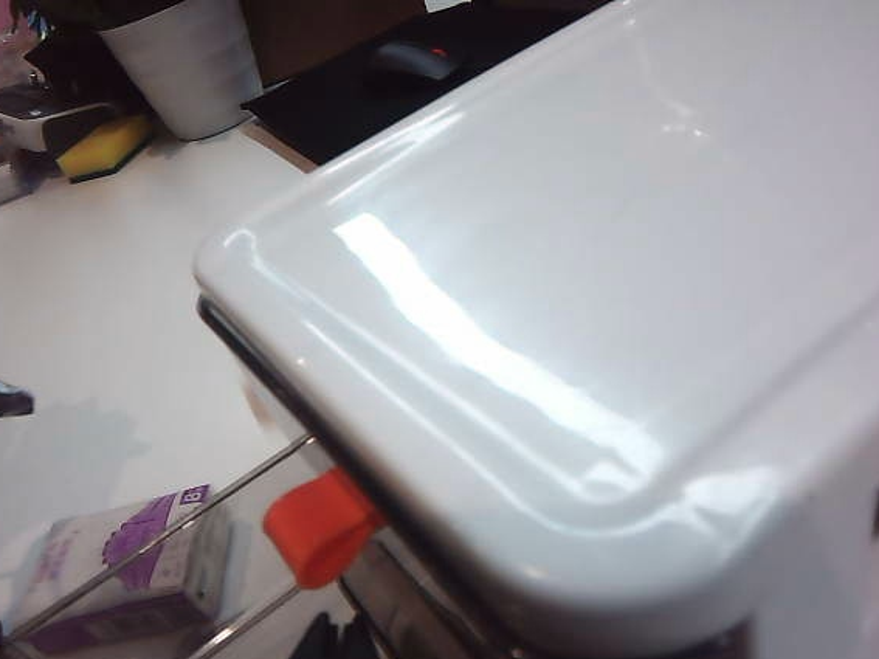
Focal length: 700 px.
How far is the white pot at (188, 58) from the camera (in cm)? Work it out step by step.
Physical size ≈ 13.0 cm
Edges: (140, 89), (250, 47)
Size in pixels = √((250 - 140)² + (89 - 47)²) = 118 px
Distance = focal length · physical size / size in pixels = 700 · 13.0 / 118 = 77.1 cm
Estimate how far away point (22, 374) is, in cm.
49.5
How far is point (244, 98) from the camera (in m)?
0.802
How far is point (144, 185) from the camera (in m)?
0.742
